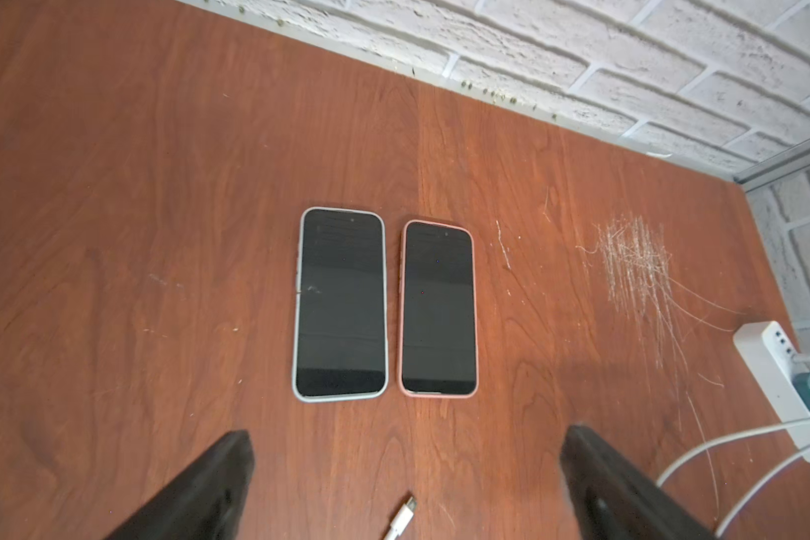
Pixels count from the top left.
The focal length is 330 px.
Which is nearer to the camera, would you say: the glossy white plastic power strip or the pink-cased phone?
the pink-cased phone
If I'm looking through this camera, how far away is the desk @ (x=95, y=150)?
26.1 cm
check: width of the pink-cased phone < 3.2 cm?
no
